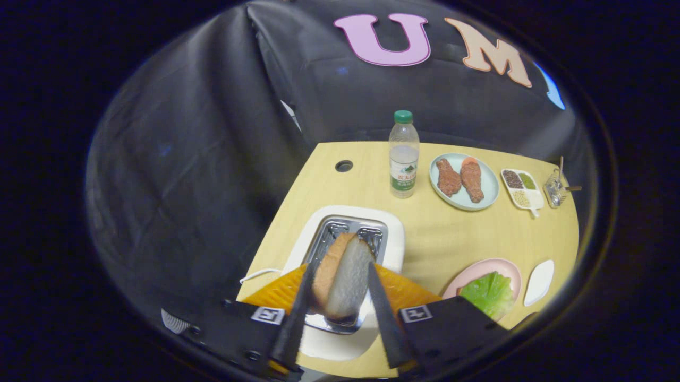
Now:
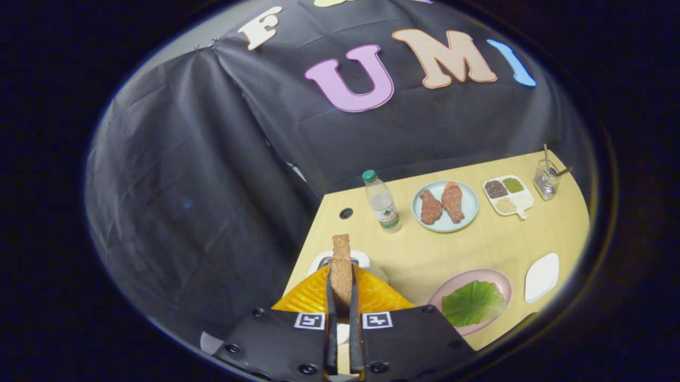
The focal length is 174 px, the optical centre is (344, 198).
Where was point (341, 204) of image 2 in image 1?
[339, 155]
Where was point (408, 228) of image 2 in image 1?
[421, 195]
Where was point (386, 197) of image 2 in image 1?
[410, 151]
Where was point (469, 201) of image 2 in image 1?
[488, 183]
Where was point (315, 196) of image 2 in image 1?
[306, 142]
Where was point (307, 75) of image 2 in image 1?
[336, 23]
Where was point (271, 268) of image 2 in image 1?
[238, 226]
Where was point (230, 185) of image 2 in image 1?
[210, 118]
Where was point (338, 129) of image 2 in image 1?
[355, 75]
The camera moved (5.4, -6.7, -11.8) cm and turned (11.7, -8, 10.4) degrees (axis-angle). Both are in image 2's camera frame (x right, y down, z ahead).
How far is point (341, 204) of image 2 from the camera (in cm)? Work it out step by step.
Match in image 1: (339, 155)
Lens distortion: too large to triangulate
Depth: about 71.9 cm
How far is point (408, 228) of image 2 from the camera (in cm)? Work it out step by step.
Match in image 1: (421, 195)
Lens distortion: too large to triangulate
Depth: about 48.8 cm
